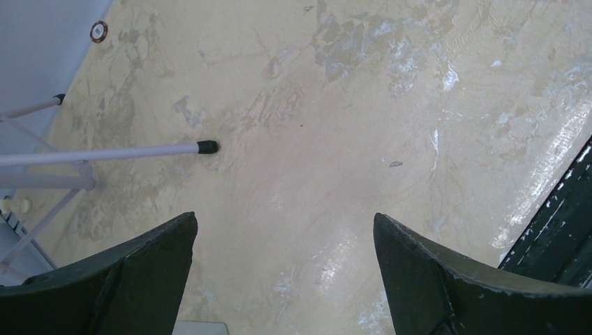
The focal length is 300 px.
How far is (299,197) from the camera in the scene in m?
0.379

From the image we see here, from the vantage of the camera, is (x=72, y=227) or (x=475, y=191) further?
(x=72, y=227)

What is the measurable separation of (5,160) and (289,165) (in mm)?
301

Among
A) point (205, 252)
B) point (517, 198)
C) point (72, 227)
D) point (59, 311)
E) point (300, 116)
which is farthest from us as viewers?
point (72, 227)

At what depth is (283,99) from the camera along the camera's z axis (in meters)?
0.398

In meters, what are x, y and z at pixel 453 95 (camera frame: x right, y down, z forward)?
(0.170, -0.083, 0.331)

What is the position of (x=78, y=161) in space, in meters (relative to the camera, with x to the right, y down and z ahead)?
(-0.256, -0.010, 0.341)

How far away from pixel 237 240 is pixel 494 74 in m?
0.363

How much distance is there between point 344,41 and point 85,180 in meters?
0.434

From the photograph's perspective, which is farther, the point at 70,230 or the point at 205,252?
the point at 70,230

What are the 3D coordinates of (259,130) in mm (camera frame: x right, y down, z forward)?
(-56, -53, 406)

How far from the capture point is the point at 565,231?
0.932 feet

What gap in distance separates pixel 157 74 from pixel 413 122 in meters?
0.394

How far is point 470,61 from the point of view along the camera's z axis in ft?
1.076

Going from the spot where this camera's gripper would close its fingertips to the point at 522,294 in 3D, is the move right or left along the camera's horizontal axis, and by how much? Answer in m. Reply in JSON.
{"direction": "right", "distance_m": 0.046}

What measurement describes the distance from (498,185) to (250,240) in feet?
0.966

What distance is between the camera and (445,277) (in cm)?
7.7

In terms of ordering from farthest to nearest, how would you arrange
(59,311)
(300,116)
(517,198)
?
(300,116), (517,198), (59,311)

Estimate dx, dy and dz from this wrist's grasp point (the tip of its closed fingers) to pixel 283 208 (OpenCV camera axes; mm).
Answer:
(-15, 25, 236)

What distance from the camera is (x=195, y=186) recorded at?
431 mm

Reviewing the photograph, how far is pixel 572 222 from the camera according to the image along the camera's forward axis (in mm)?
283

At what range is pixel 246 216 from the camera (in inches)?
15.77

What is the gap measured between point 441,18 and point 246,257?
375 mm

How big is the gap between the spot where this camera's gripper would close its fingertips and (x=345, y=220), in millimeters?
221

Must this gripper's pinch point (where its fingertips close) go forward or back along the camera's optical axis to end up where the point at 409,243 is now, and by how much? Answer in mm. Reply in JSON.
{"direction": "back", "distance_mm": 47}

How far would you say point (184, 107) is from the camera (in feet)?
1.478

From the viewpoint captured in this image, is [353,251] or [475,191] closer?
[475,191]
